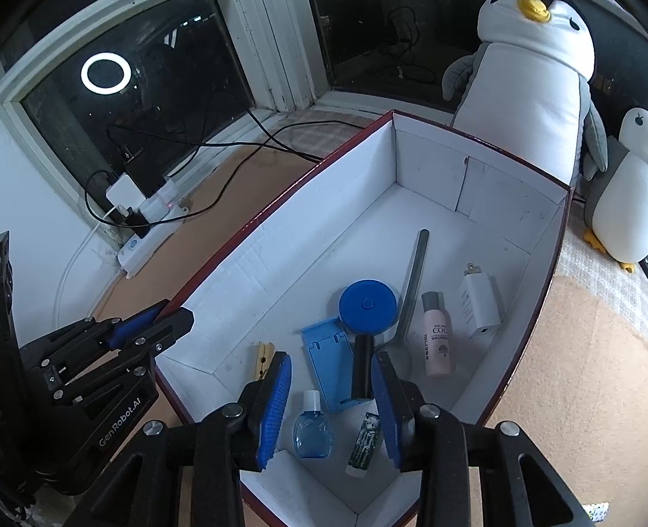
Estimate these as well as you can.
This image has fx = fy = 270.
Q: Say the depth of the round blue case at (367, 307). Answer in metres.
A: Roughly 0.224 metres.
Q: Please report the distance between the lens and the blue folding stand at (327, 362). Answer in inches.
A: Roughly 8.4 inches.
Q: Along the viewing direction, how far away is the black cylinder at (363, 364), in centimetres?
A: Roughly 20.0 centimetres.
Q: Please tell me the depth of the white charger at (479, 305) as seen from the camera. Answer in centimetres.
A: Roughly 18.4 centimetres.
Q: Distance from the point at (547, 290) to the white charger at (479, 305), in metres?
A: Roughly 0.071 metres.
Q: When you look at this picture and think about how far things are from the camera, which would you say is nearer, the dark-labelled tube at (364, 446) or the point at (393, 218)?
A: The dark-labelled tube at (364, 446).
